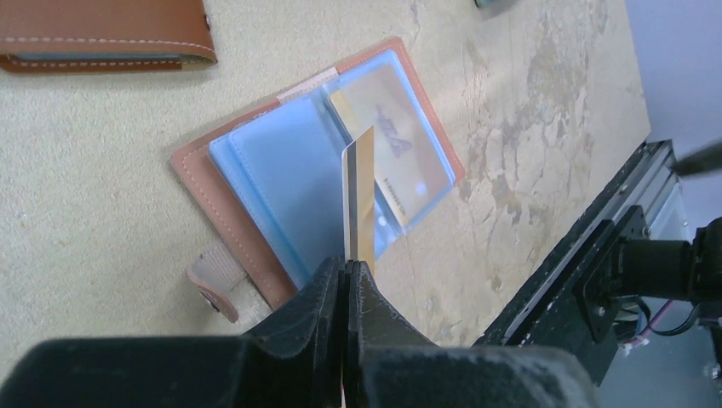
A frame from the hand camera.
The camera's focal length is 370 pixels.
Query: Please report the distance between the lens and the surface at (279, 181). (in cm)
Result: 17.0 centimetres.
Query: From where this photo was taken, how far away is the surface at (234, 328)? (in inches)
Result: 6.6 inches.
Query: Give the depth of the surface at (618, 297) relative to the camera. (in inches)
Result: 15.3 inches.
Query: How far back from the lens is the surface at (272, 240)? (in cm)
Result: 16.5 centimetres.
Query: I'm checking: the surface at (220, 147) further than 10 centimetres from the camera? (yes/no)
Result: Yes.
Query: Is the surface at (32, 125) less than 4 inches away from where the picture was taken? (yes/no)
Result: No.
